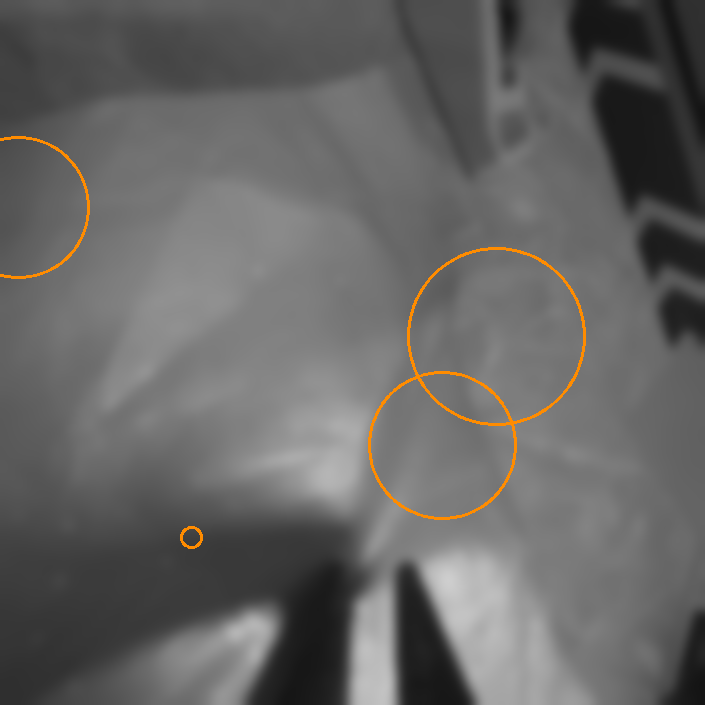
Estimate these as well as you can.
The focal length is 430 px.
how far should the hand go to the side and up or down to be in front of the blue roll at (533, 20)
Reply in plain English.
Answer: 91 millimetres to the right and 135 millimetres up to line up with the blue roll at (533, 20).
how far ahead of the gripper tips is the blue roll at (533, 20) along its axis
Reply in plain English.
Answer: Approximately 237 millimetres.
